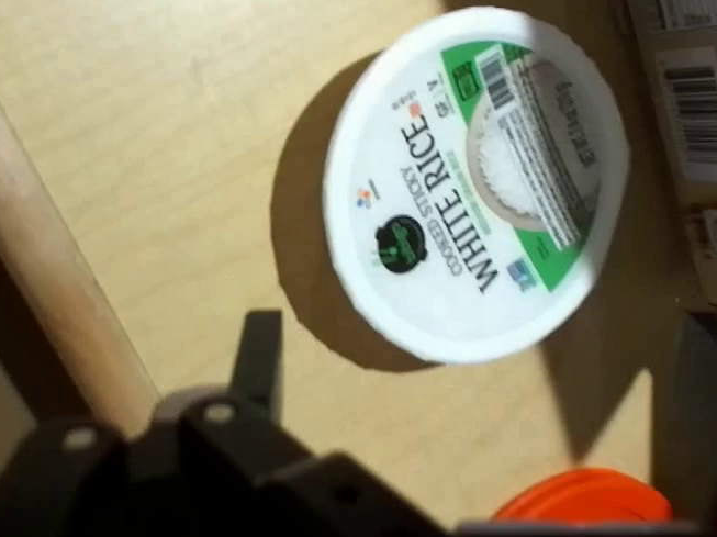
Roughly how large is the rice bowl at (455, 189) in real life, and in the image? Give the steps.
Real size: about 13.9 cm
Edges: (429, 360), (516, 11)
Size in the image = sqrt((516 - 429)^2 + (360 - 11)^2) = 360 px
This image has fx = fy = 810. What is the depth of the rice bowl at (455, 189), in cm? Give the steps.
Distance = focal length * real size / size in the image = 810 * 13.9 / 360 = 31.3 cm
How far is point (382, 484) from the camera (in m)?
0.095
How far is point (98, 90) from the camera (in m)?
0.283
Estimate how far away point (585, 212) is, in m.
0.342
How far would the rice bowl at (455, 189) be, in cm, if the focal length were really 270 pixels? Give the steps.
Distance = focal length * real size / size in the image = 270 * 13.9 / 360 = 10.4 cm
